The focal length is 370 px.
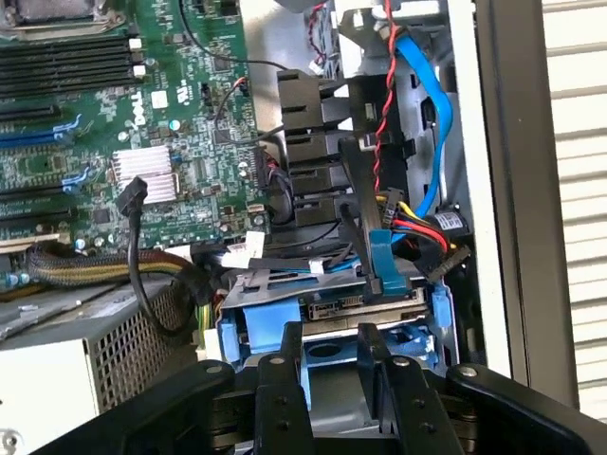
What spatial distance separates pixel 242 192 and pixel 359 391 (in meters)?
0.179

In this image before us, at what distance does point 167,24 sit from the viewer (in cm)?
30.3

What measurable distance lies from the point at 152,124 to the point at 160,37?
0.071m

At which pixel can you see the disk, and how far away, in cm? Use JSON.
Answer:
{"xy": [351, 305], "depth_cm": 18.9}

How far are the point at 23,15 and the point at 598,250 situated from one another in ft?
1.774

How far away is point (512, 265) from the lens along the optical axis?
0.567 feet

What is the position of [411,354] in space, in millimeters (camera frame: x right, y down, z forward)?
(58, 66, 199)

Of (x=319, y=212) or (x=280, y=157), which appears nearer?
(x=319, y=212)

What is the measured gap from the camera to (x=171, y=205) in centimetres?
31.1

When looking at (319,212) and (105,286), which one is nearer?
(319,212)

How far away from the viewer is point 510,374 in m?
0.177

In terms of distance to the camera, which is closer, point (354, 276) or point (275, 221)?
point (354, 276)

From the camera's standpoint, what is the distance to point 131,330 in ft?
0.706

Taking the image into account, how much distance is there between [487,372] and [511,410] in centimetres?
1.6

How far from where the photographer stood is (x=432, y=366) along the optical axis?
21.5cm

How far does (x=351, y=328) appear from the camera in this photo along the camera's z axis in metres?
0.189

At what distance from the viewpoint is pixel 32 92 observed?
295 millimetres

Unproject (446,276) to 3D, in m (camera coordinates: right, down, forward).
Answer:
(0.074, 0.023, 0.194)
